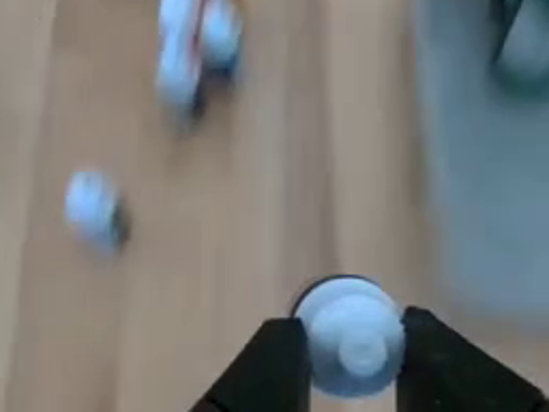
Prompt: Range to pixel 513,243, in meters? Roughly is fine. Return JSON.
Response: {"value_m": 0.30}

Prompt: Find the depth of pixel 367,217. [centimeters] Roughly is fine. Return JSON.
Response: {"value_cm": 31}

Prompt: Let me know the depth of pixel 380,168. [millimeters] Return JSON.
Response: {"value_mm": 319}

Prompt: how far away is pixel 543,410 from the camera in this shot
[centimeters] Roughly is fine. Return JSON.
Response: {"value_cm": 7}

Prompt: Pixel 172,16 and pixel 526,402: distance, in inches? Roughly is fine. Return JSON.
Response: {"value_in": 11}

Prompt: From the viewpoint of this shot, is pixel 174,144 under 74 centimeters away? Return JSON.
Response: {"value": true}

